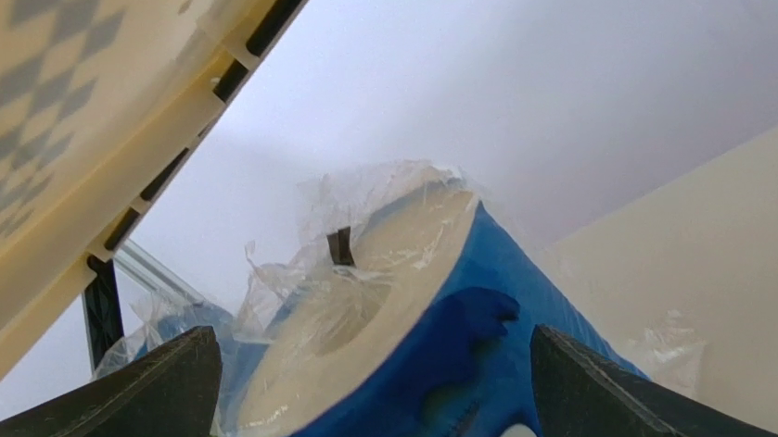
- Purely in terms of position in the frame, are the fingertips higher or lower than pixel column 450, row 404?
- higher
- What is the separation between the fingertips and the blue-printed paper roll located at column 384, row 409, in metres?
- approximately 0.017m
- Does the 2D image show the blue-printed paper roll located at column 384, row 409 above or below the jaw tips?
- below
